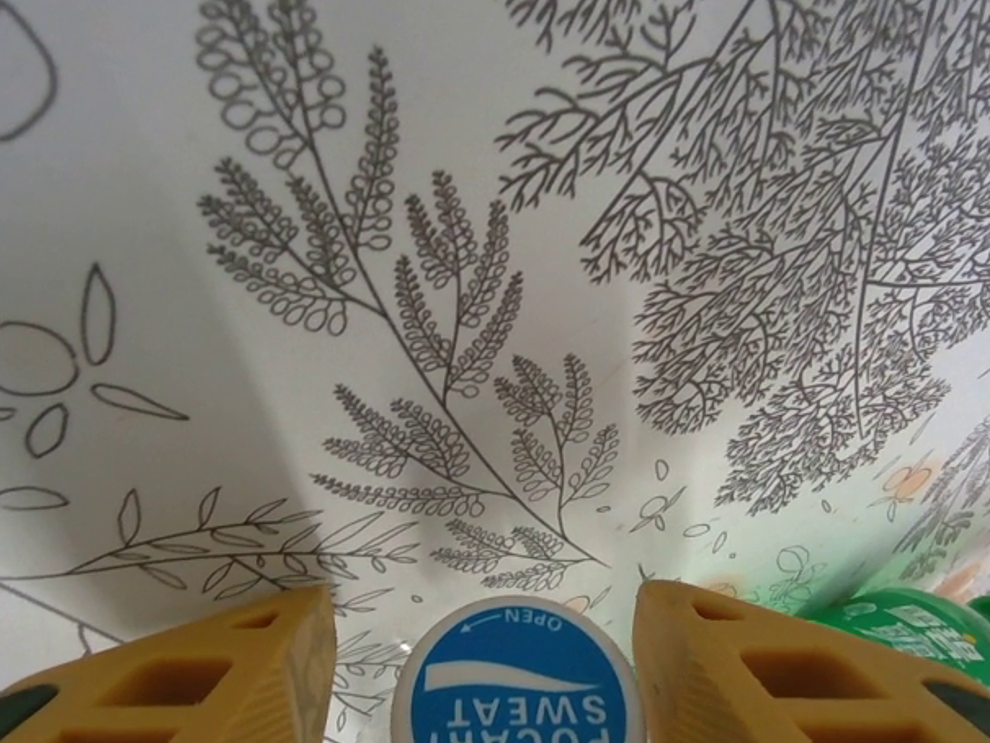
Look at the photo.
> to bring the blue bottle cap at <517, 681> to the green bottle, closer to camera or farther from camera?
Farther
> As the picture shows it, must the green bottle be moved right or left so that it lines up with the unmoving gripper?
Left
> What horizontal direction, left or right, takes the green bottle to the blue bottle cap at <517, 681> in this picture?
Left
